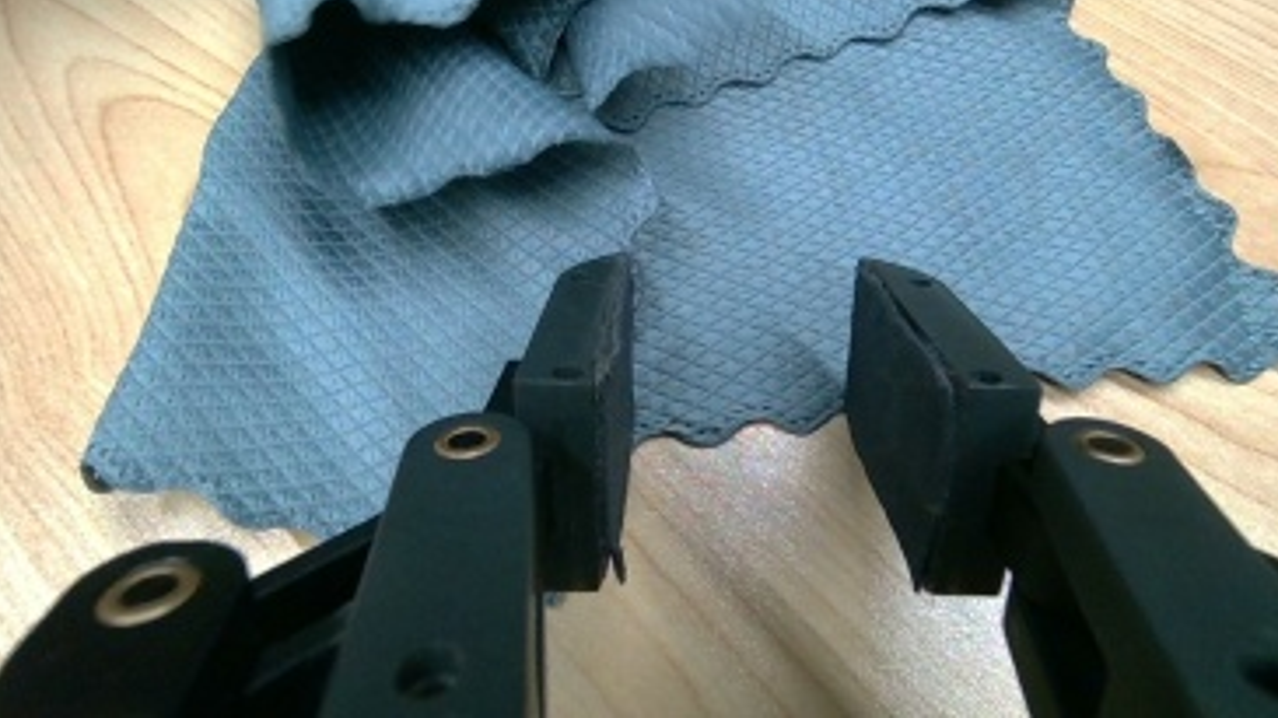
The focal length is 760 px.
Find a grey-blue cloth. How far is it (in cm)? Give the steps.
Pixel: (516, 113)
Edge pixels: (194, 204), (1223, 204)
Span in pixels = 1223 - 194 = 1029 px
True span: about 16.5 cm
Distance from the camera = focal length * true span / span in pixels = 760 * 16.5 / 1029 = 12.2 cm
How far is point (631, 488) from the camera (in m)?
0.10
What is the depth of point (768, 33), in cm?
14.4
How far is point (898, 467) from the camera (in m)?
0.08
